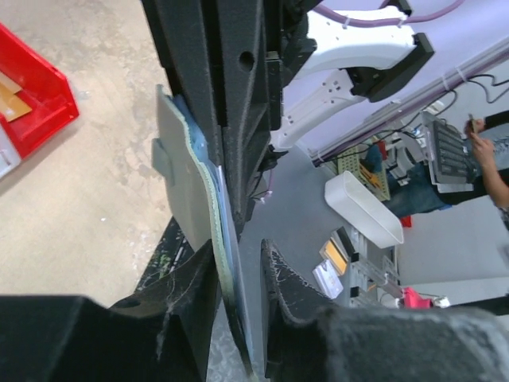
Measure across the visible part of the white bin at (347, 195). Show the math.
Actual size ~ 12.0 cm
Edges: (352, 224), (377, 199)
Size in pixels = sqrt((377 - 352)**2 + (224 - 199)**2) = 35 px
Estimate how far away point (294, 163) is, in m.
0.925
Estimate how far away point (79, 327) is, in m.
0.040
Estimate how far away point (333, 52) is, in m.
0.342
